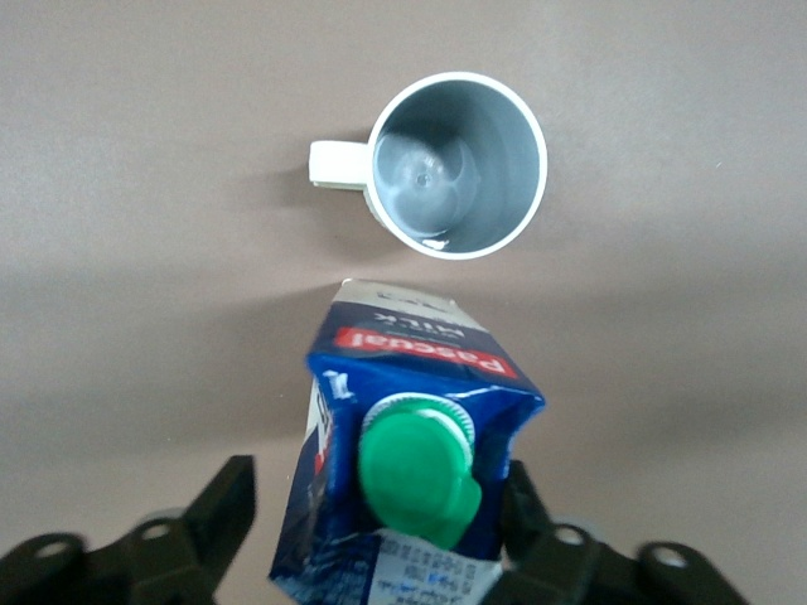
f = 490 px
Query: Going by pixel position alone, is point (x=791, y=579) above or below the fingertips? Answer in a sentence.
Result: Point (x=791, y=579) appears below the fingertips in the image.
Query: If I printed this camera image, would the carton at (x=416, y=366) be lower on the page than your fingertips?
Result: No.
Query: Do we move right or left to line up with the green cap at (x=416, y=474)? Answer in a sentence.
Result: It's right for the green cap at (x=416, y=474).
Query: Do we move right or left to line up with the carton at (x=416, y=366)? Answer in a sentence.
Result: It's right for the carton at (x=416, y=366).
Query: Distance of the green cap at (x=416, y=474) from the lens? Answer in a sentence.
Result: I'd estimate 0.130 m.
